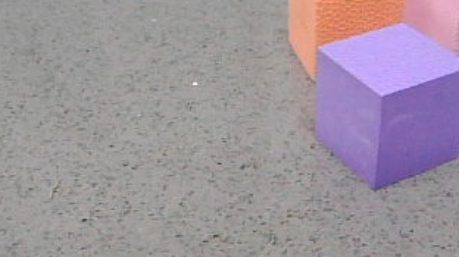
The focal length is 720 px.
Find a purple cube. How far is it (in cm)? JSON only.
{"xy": [393, 88], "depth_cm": 35.5}
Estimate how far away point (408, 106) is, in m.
0.36
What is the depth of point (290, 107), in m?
0.45
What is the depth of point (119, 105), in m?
0.45
